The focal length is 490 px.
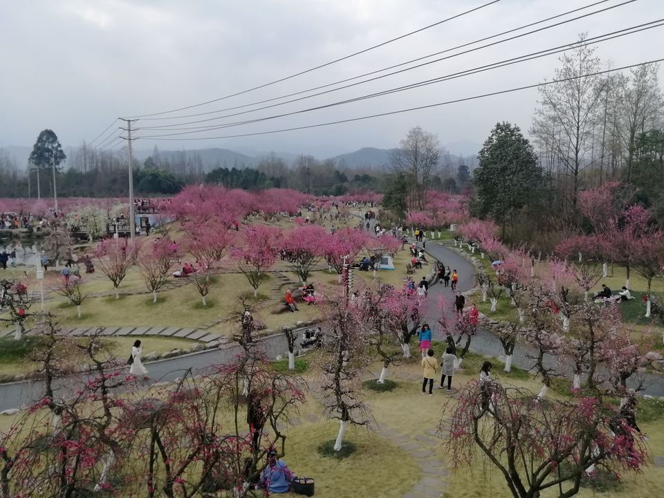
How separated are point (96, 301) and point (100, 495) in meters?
17.3

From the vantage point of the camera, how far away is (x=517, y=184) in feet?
120

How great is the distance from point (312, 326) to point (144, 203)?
168 feet

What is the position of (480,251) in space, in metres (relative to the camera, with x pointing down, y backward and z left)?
(0.19, -38.22, -11.47)

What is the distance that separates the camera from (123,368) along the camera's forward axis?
1074 centimetres

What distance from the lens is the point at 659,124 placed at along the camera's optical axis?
127 ft

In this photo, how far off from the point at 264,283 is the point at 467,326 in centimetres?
1308

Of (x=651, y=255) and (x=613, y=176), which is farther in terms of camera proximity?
(x=613, y=176)

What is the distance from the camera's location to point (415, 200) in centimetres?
6128

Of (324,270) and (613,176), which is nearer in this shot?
(324,270)

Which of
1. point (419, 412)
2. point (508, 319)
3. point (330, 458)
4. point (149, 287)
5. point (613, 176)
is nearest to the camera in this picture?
point (330, 458)

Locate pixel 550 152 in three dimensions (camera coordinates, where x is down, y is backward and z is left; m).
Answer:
(-7.89, -40.41, -17.84)

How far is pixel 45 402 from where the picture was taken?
7.14 meters

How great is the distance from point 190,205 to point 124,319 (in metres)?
25.0

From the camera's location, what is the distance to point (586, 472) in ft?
27.9

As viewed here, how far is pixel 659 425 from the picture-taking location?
11.1 meters

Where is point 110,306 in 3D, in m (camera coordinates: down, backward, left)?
(2.63, -22.48, 10.08)

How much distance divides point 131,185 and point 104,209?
24.3m

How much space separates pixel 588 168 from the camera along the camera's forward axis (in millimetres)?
46219

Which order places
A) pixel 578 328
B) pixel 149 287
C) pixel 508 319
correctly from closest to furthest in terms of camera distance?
pixel 578 328 < pixel 508 319 < pixel 149 287

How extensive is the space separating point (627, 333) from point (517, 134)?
93.6 ft

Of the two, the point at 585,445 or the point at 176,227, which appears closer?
the point at 585,445

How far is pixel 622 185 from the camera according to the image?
3334 centimetres
